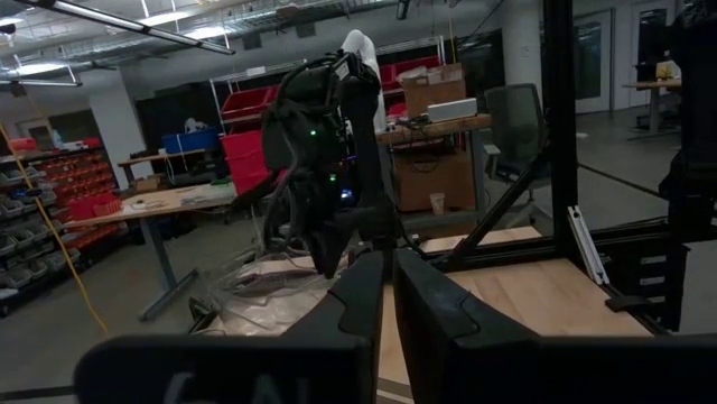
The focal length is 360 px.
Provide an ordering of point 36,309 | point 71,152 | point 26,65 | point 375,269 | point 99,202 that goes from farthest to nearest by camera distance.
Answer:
1. point 26,65
2. point 71,152
3. point 36,309
4. point 99,202
5. point 375,269

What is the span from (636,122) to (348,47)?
4756mm

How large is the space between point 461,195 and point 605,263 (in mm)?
1798

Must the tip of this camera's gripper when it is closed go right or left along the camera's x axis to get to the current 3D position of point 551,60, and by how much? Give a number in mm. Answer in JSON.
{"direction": "right", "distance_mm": 317}

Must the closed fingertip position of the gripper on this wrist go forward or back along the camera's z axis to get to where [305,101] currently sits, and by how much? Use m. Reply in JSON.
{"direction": "forward", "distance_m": 0.362}

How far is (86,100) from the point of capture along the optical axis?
470.4cm

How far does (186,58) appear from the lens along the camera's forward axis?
4886mm

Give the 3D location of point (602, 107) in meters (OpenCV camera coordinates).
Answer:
(3.412, -1.388, 5.083)

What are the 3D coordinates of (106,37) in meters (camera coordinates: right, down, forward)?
(-3.242, -2.137, 4.573)

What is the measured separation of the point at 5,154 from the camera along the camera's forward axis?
341.0cm

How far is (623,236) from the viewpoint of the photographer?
0.739 metres

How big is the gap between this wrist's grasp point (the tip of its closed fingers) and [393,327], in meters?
0.544

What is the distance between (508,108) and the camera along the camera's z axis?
2895 millimetres

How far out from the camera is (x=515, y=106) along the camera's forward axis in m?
2.877

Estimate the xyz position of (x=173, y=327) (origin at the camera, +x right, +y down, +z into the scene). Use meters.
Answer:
(-1.277, 0.826, 2.444)

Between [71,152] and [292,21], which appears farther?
[292,21]

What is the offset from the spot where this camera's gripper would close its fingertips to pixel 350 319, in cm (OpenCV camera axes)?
(-1.2, 0.1, -4.5)

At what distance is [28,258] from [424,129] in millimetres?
3809

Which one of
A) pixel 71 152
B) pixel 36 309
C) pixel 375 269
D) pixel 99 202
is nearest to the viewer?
pixel 375 269

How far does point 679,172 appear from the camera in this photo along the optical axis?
2.266 feet

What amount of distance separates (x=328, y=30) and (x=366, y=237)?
15.913ft

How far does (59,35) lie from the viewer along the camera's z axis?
427.9 cm

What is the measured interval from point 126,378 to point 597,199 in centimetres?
384.2

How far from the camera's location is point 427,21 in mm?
4844

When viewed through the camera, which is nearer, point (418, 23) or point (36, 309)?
point (36, 309)

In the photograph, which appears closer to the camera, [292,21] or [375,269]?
[375,269]

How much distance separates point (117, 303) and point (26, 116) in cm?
349.9
